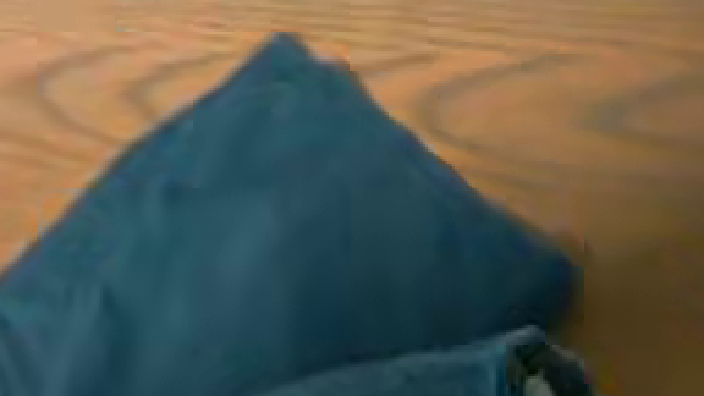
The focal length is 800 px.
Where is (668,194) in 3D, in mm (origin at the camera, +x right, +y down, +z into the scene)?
(170, -1, 405)

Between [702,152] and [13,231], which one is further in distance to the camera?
[13,231]

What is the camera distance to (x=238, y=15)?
1.827 ft

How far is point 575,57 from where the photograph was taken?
45.6 centimetres

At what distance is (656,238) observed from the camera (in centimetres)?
39.8

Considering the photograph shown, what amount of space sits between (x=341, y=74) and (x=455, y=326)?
181 mm

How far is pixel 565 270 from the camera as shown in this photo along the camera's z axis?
409 millimetres

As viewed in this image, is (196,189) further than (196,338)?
Yes

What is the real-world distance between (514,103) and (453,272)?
4.23 inches

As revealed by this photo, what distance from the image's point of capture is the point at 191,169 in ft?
1.68

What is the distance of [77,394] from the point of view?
476 millimetres

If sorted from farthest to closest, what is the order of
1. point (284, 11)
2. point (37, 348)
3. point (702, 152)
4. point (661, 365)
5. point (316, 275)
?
point (284, 11) > point (37, 348) > point (316, 275) > point (702, 152) > point (661, 365)

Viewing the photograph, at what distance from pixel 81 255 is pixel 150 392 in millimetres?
101

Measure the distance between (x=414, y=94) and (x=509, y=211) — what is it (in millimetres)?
100

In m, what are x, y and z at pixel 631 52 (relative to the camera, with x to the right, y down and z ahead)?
(0.165, -0.086, 0.444)

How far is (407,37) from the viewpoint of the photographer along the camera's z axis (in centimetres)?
50.3

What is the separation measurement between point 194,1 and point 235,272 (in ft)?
0.69

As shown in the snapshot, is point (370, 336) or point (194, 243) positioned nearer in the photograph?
point (370, 336)

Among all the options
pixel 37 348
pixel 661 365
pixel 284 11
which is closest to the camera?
pixel 661 365

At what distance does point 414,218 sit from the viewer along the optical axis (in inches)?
17.76

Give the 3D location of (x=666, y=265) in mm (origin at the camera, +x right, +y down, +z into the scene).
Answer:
(162, 35, 392)

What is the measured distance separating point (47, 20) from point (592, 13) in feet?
1.29

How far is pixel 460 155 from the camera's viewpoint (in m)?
0.46
